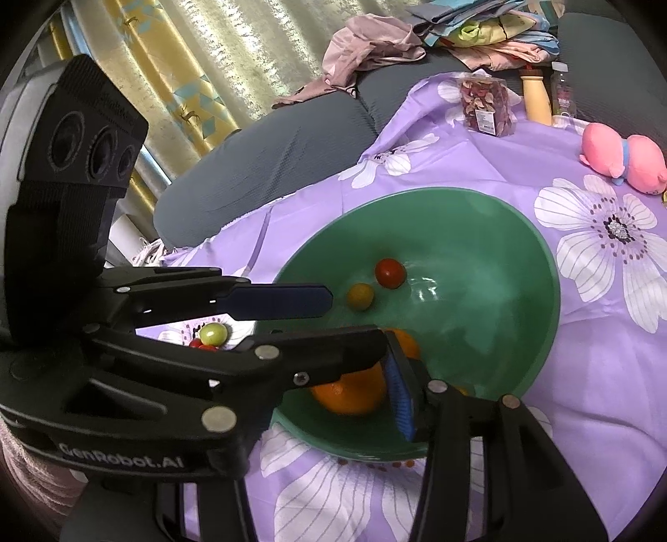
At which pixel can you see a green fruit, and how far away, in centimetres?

(214, 334), 29.3cm

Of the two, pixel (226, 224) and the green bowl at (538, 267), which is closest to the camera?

The green bowl at (538, 267) is in front.

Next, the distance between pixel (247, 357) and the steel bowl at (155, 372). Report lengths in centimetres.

I can't tell, because I don't see any steel bowl.

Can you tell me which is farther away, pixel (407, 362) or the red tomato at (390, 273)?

The farther one is the red tomato at (390, 273).

